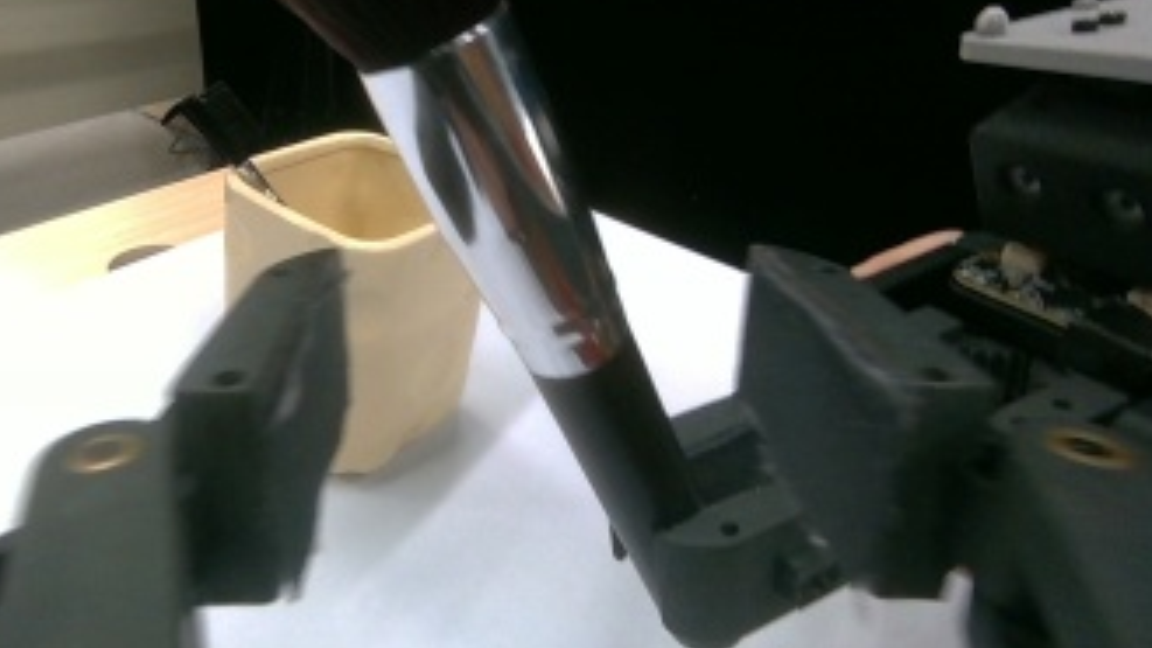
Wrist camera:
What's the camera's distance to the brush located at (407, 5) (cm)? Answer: It's about 8.1 cm away.
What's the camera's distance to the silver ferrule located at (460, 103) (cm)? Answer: It's about 8.8 cm away.
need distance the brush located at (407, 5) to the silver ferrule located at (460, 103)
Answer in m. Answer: I get 0.013 m.
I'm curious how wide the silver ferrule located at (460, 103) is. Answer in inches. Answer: 0.7 in wide.
